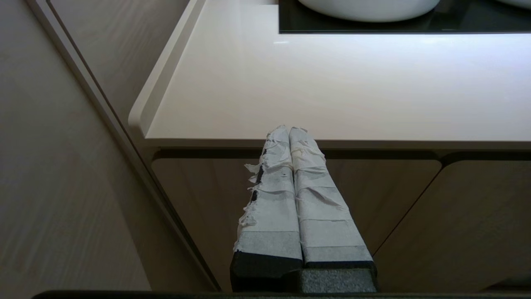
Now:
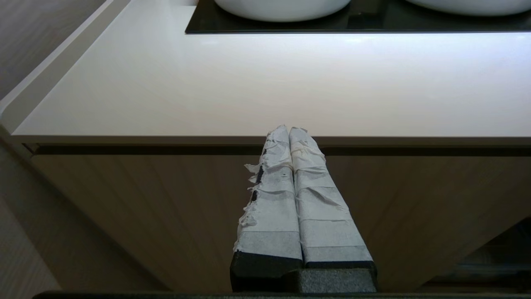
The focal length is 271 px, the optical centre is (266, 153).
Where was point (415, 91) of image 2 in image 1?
out of view
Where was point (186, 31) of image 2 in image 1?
[279, 32]
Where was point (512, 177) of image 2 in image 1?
out of view
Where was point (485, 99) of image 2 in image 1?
out of view
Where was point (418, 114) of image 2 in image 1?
out of view
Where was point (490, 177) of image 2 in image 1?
out of view
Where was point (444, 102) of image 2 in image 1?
out of view
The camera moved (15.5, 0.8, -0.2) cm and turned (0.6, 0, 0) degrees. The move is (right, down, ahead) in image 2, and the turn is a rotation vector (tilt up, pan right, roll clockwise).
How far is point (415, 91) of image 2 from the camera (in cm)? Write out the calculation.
Same point in image 1: out of view, so can't triangulate
Depth by eye ≈ 34.9 cm
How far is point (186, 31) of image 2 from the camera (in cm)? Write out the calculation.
Same point in image 1: (279, 32)
Lens distortion: small
Without the rotation = (279, 32) rotated by (-0.6, 0, 0) degrees = (279, 35)
Shift in x = 279 − 186 = 93 px
Pixels from centre = 279 − 266 = 13 px
Depth = (focal length × move right − pixels from centre × move ahead) / shift = (271 × 15.5 − 13 × (-0.2)) / 93 = (4200.5 − (-2.6)) / 93 = 4203.1 / 93 = 45.2 cm
